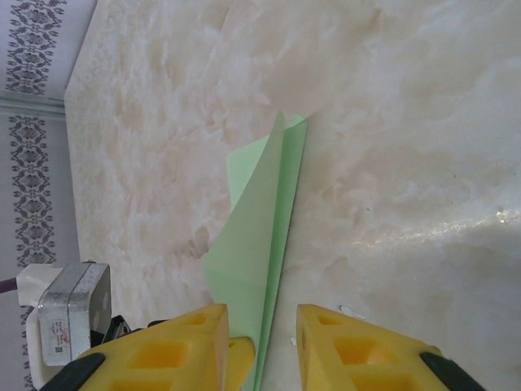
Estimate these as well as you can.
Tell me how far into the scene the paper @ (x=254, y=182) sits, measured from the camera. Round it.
About 0.20 m.
